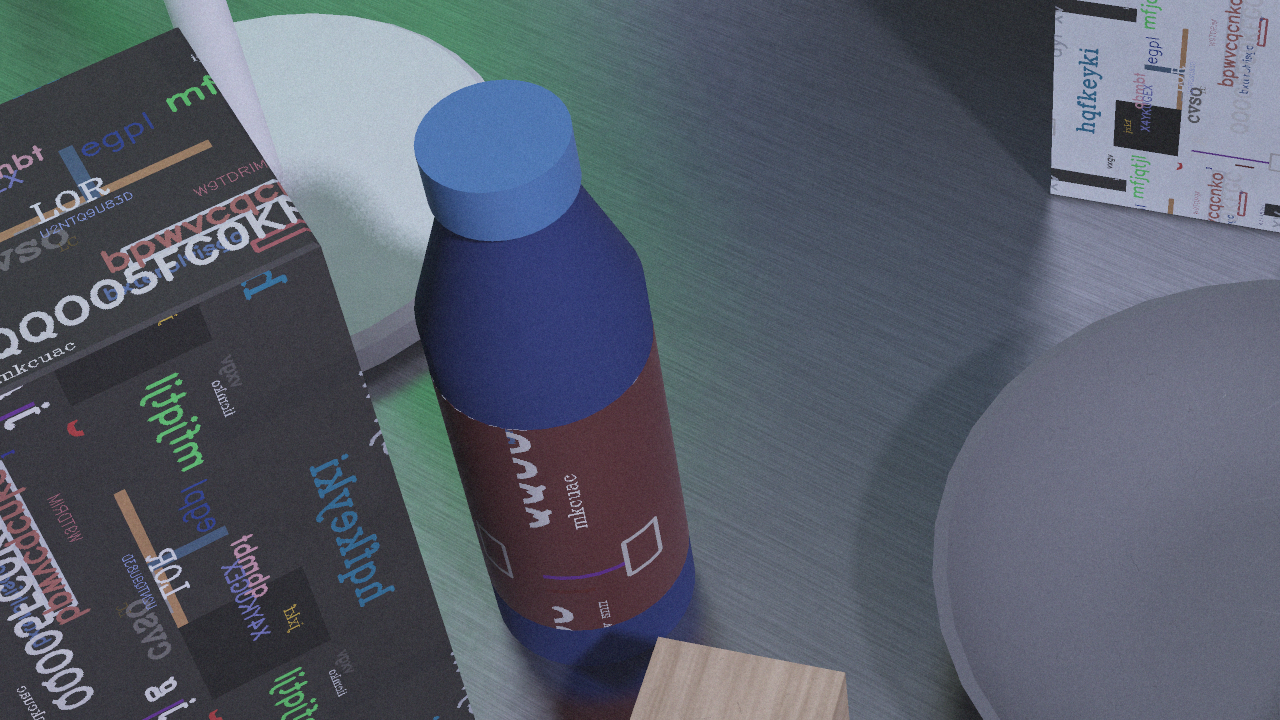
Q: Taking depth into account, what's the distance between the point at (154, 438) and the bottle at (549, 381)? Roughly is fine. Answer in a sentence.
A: The estimated distance from the bottle at (549, 381) to the point at (154, 438) is 84 millimeters.
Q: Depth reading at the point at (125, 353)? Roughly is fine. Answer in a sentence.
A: The point at (125, 353) appears at a camera distance of 386 millimeters.
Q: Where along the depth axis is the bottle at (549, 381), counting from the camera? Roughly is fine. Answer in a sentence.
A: From where the picture was taken, the bottle at (549, 381) is about 453 millimeters away.
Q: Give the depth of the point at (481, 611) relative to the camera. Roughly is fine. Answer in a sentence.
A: The distance from the camera to the point at (481, 611) is 544 millimeters.
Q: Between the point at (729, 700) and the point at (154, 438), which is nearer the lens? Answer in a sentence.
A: Of the point at (154, 438) and the point at (729, 700), the camera is closer to the point at (154, 438).
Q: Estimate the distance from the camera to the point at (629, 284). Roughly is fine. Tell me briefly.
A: The point at (629, 284) sits 459 millimeters from the camera.
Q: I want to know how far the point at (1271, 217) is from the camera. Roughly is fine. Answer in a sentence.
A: From the viewpoint of this photo, the point at (1271, 217) is 586 millimeters away.
